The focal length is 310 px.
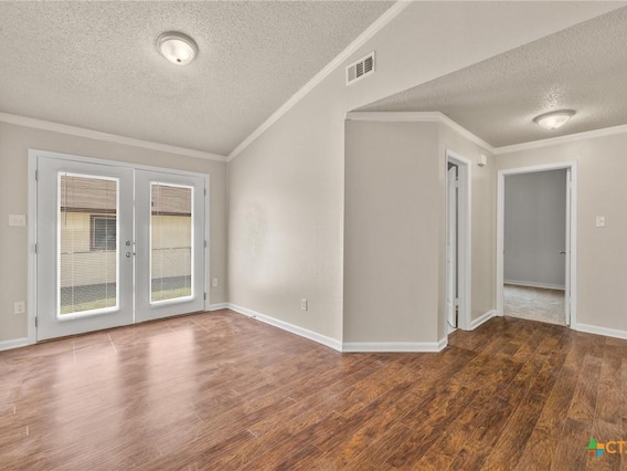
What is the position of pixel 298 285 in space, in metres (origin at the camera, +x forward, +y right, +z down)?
(3.83, -0.18, 0.63)

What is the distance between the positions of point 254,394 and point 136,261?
280 cm

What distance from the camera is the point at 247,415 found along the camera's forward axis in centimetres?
213

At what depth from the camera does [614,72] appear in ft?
7.40

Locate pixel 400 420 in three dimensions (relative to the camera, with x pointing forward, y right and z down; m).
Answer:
(2.02, 0.58, 1.23)

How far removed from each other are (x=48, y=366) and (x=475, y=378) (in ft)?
12.8

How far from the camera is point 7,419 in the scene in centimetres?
215

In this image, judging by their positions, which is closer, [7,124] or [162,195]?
[7,124]

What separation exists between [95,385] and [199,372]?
79 cm

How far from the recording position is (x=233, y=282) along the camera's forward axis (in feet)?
16.6

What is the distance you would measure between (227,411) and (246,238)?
2.86 m

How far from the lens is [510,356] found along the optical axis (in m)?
2.99

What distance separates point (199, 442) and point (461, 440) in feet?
5.17

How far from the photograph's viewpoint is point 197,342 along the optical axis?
3584 millimetres

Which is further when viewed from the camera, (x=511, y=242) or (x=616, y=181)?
(x=511, y=242)

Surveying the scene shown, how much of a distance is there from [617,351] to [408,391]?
251 cm

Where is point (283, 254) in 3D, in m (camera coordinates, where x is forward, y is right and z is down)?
(4.07, -0.39, 0.25)

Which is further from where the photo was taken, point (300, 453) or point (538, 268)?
point (538, 268)

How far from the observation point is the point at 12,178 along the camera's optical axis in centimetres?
344

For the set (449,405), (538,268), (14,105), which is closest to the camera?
(449,405)

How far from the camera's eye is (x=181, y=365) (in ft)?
9.74

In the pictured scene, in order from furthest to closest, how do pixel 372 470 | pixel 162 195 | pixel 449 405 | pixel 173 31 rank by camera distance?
pixel 162 195 > pixel 173 31 > pixel 449 405 > pixel 372 470

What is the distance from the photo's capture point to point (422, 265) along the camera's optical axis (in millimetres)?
3172
